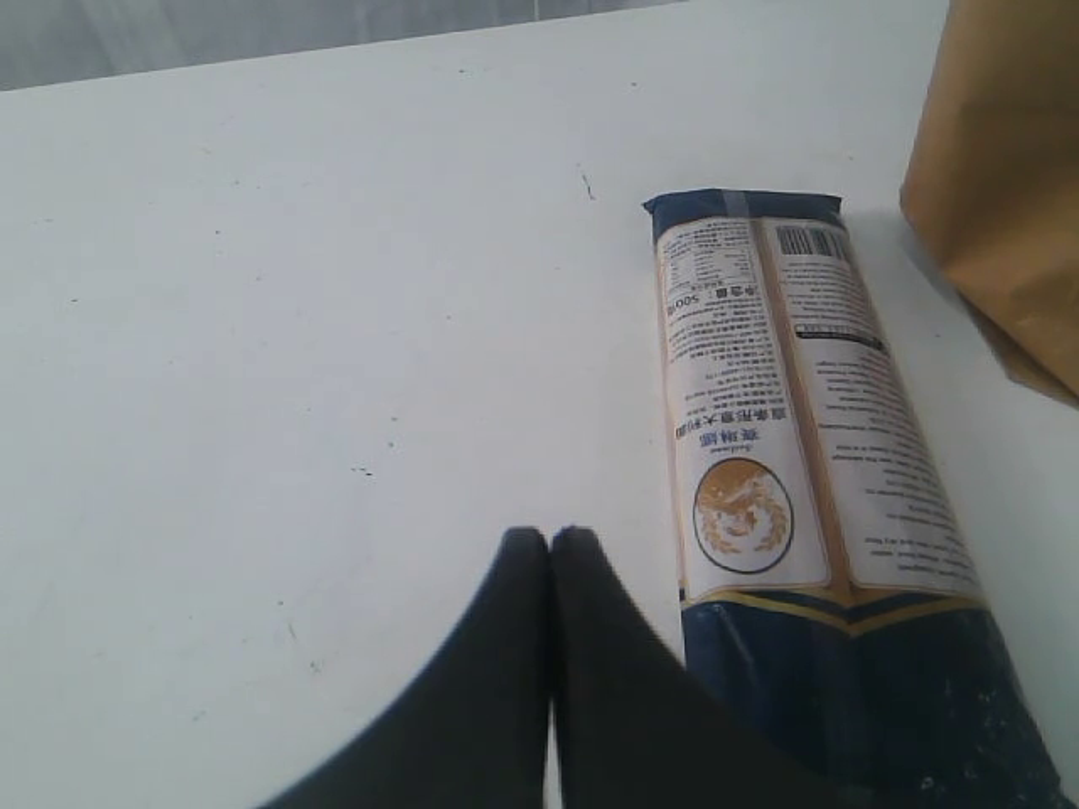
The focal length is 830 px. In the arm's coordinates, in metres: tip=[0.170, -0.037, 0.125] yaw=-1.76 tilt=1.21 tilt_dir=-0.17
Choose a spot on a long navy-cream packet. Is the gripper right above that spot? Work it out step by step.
Long navy-cream packet: pixel (791, 489)
Going straight down, the gripper lands: below the image
Error right in the image ≈ 0.076 m
Error up in the image ≈ 0.107 m
Image right, in the arm's axes = (cos(yaw), sin(yaw)) = (cos(-1.76), sin(-1.76)) = (-0.188, -0.982)
Image up, in the arm's axes = (-sin(yaw), cos(yaw)) = (0.982, -0.188)
Move = error right × image right + error up × image up = 0.076 × (-0.188, -0.982) + 0.107 × (0.982, -0.188) = (0.091, -0.095) m
Target = tip + move = (0.170, -0.037) + (0.091, -0.095) = (0.261, -0.132) m
Distance to move = √(0.091² + (-0.095)²) = 0.132 m
Lined up (within 0.02 m)? 0.132 ≥ 0.02, so no
